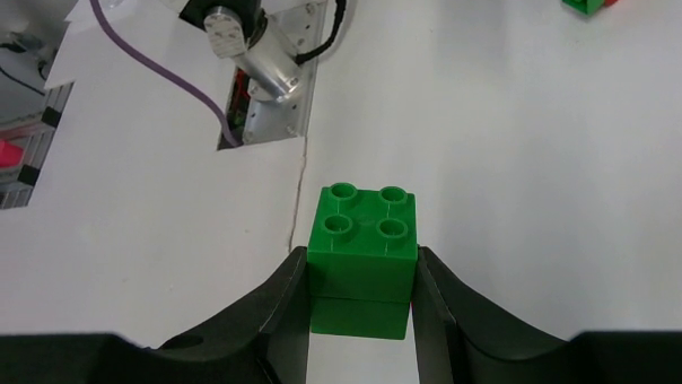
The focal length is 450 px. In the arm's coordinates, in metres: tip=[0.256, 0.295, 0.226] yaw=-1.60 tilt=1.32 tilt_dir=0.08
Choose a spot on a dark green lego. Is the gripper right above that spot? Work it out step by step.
Dark green lego: at (364, 250)
Where the gripper would land: (361, 260)
Gap right in the image ≈ 0.010 m
Gap up in the image ≈ -0.004 m
Image right, in the arm's axes = (cos(yaw), sin(yaw)) = (cos(-1.60), sin(-1.60)) = (-0.029, -1.000)
Image up, in the arm's axes = (-sin(yaw), cos(yaw)) = (1.000, -0.029)
Move = gap right · image right + gap up · image up = 0.010 · (-0.029, -1.000) + (-0.004) · (1.000, -0.029) = (-0.004, -0.010) m
Goal = tip + move = (0.256, 0.295) + (-0.004, -0.010) = (0.252, 0.285) m
Distance to move = √((-0.004)² + (-0.010)²) = 0.011 m
Lined up (within 0.02 m)? 0.011 < 0.02, so yes
